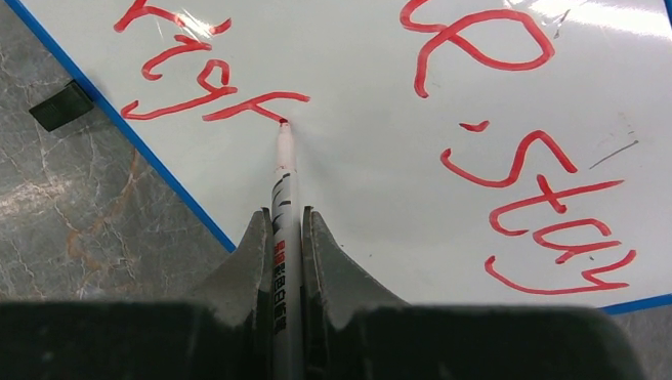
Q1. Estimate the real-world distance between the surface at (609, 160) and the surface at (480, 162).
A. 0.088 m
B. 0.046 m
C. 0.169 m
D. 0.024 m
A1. B.

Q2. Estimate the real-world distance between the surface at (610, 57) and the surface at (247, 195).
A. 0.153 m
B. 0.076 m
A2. A.

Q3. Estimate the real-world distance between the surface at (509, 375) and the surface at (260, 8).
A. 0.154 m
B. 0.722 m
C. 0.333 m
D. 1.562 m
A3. A.

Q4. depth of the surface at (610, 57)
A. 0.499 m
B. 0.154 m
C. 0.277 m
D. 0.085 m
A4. B.

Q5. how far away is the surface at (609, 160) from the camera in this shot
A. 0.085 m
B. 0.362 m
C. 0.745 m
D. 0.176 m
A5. D.

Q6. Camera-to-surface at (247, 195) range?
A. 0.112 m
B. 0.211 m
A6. B.

